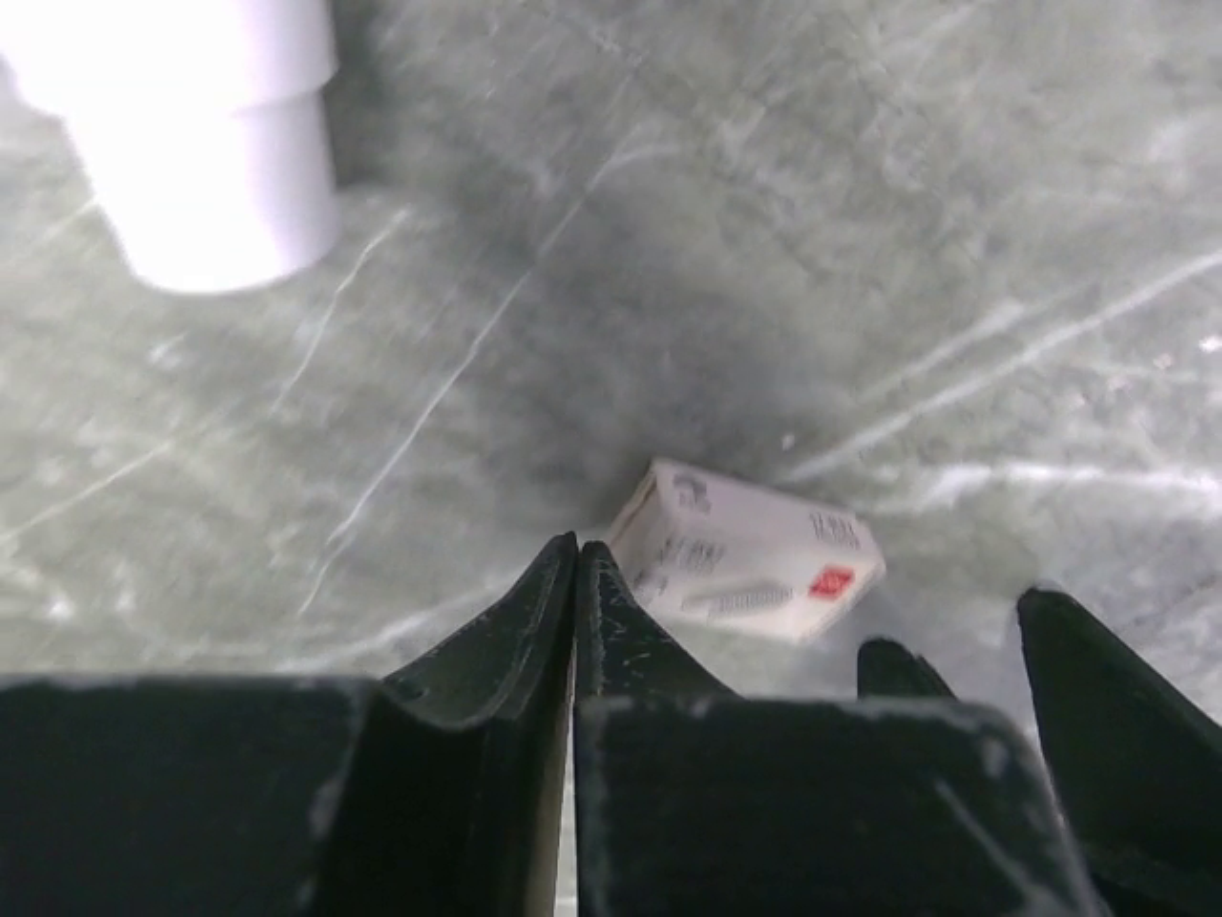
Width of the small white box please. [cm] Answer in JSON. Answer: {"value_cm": 3.2}
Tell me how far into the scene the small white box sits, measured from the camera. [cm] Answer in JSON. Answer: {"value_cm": 14.9}
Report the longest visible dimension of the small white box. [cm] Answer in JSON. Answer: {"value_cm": 5.7}
